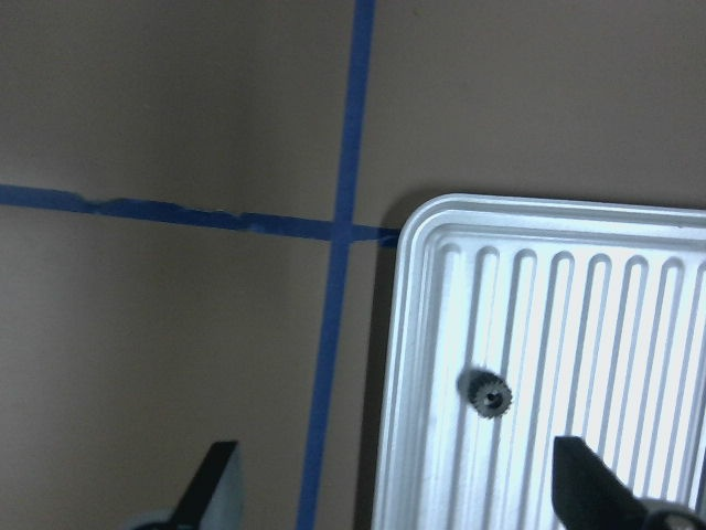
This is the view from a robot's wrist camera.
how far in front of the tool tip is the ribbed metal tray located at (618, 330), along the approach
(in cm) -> Approx. 11.6 centimeters
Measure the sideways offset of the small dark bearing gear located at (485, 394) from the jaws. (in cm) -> 5.5 centimeters right
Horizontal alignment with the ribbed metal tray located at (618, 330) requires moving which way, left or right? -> Right
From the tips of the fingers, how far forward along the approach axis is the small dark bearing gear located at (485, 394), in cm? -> Approx. 10.1 centimeters
